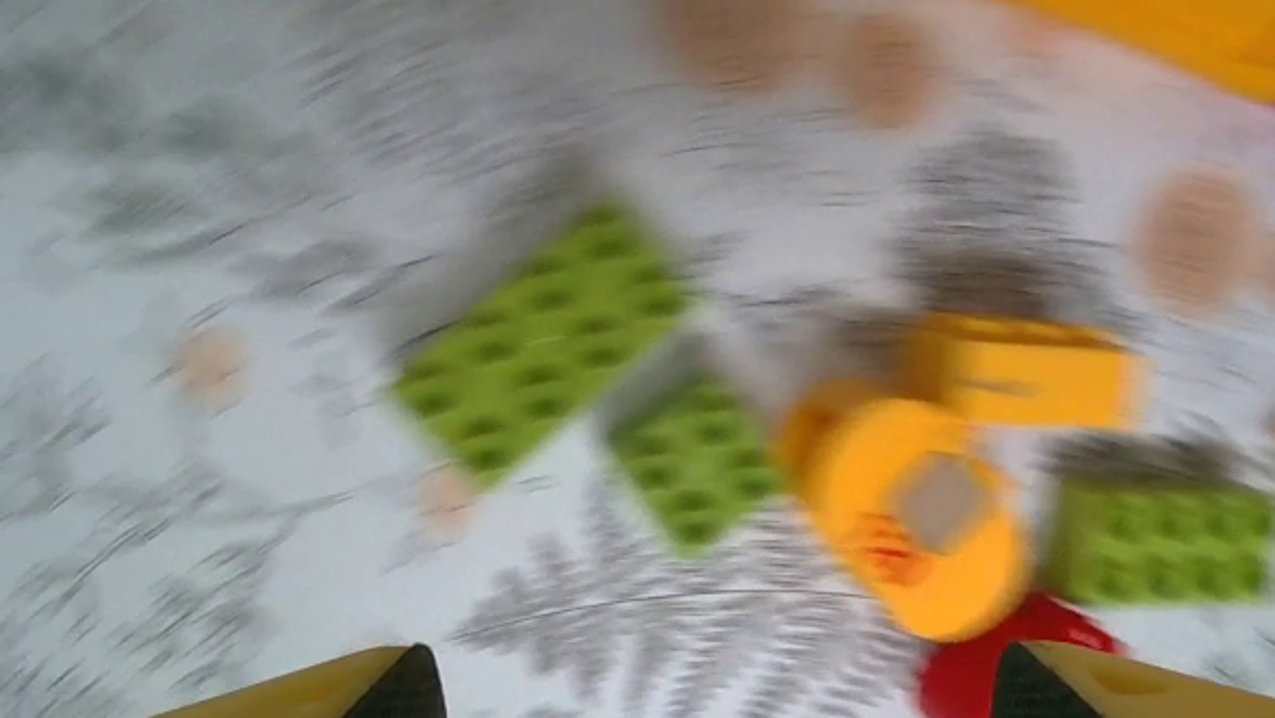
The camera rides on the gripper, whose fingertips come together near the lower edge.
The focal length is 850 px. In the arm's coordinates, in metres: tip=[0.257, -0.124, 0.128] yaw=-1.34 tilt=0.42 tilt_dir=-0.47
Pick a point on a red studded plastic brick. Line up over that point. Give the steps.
Red studded plastic brick: pixel (957, 677)
Going straight down, the gripper lands at: (580, 458)
Gap right in the image ~ 0.095 m
Gap up in the image ~ -0.063 m
Image right, in the arm's axes = (cos(yaw), sin(yaw)) = (cos(-1.34), sin(-1.34)) = (0.229, -0.973)
Image up, in the arm's axes = (-sin(yaw), cos(yaw)) = (0.973, 0.229)
Move = gap right * image right + gap up * image up = 0.095 * (0.229, -0.973) + (-0.063) * (0.973, 0.229) = (-0.040, -0.107) m
Goal = tip + move = (0.257, -0.124) + (-0.040, -0.107) = (0.217, -0.231) m
Distance to move = sqrt((-0.040)**2 + (-0.107)**2) = 0.114 m
Lined up before moving (within 0.02 m)? 0.114 >= 0.02, so no
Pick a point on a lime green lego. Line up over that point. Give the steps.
Lime green lego: pixel (493, 385)
Going straight down, the gripper lands at: (580, 458)
Gap right in the image ~ -0.020 m
Gap up in the image ~ 0.022 m
Image right, in the arm's axes = (cos(yaw), sin(yaw)) = (cos(-1.34), sin(-1.34)) = (0.229, -0.973)
Image up, in the arm's axes = (-sin(yaw), cos(yaw)) = (0.973, 0.229)
Move = gap right * image right + gap up * image up = -0.020 * (0.229, -0.973) + 0.022 * (0.973, 0.229) = (0.017, 0.024) m
Goal = tip + move = (0.257, -0.124) + (0.017, 0.024) = (0.274, -0.100) m
Distance to move = sqrt(0.017**2 + 0.024**2) = 0.029 m
Lined up before moving (within 0.02 m)? 0.029 >= 0.02, so no
